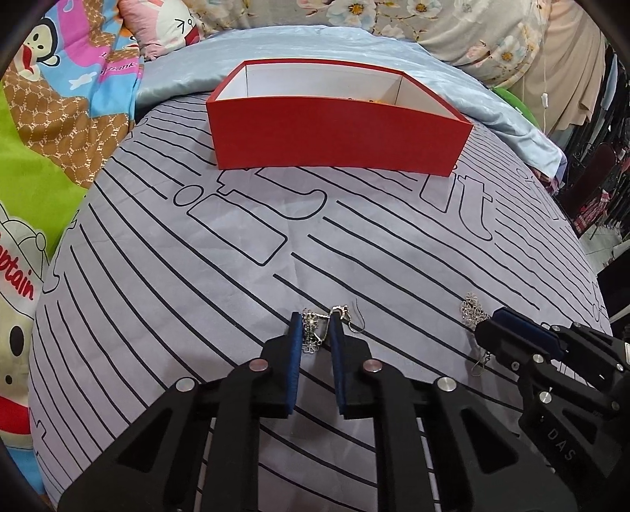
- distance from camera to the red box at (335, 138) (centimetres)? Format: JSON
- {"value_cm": 17.7}
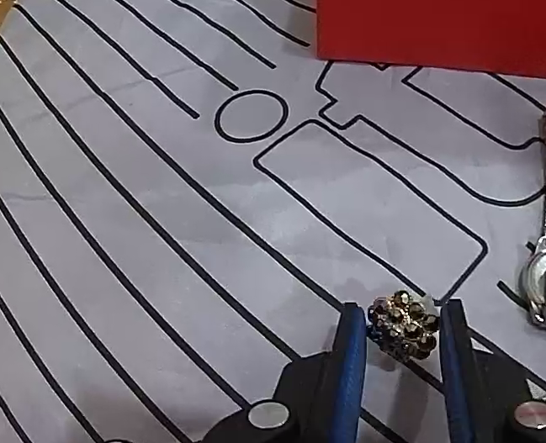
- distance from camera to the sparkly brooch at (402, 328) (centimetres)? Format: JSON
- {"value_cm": 12.9}
